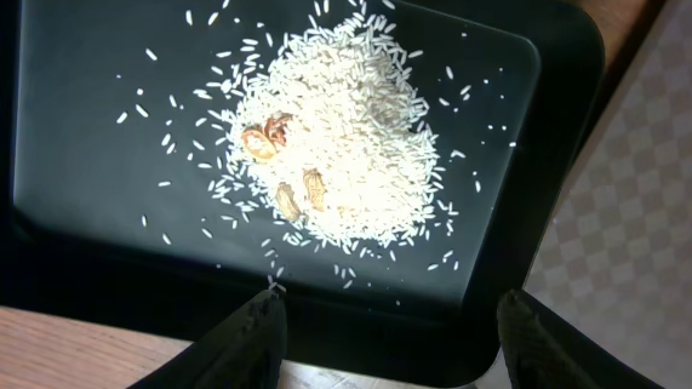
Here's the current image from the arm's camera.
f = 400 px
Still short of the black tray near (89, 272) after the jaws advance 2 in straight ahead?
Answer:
Yes
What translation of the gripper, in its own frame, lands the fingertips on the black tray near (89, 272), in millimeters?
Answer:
Move 155 mm left, 63 mm down and 87 mm forward.
